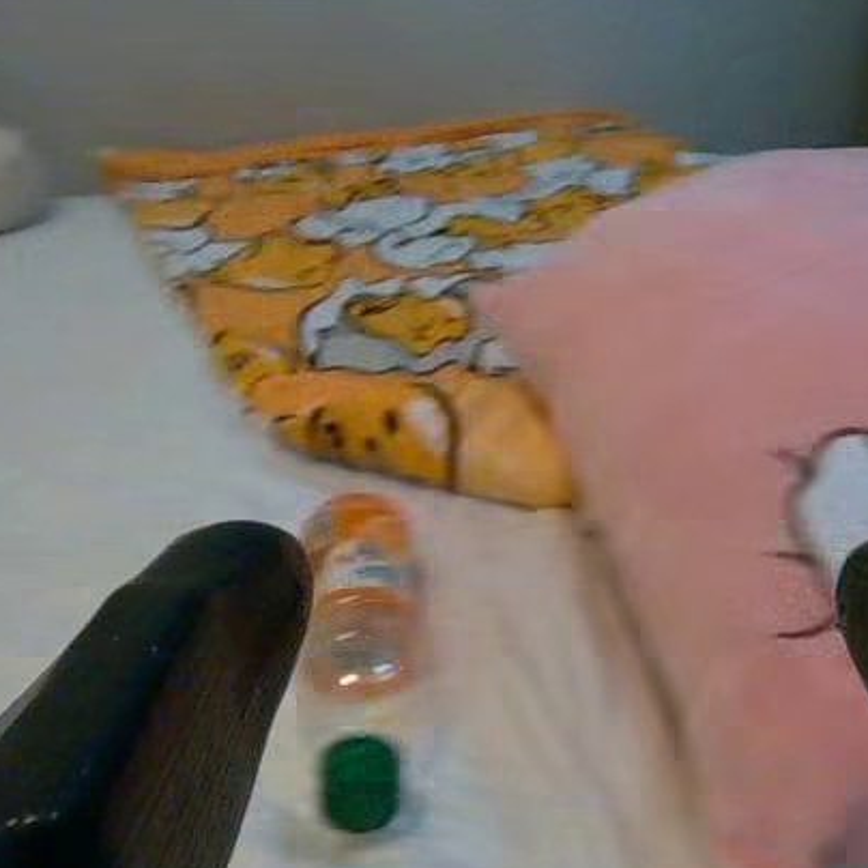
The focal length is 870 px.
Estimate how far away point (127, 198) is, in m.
1.02
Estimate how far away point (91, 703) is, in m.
0.06
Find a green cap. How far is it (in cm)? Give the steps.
Pixel: (359, 787)
Opposite edges: (359, 735), (359, 832)
Size in the image = 832 - 735 = 97 px
True size ≈ 3.2 cm
Depth = focal length * true size / size in the image = 870 * 3.2 / 97 = 28.7 cm
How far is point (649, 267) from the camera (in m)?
0.40
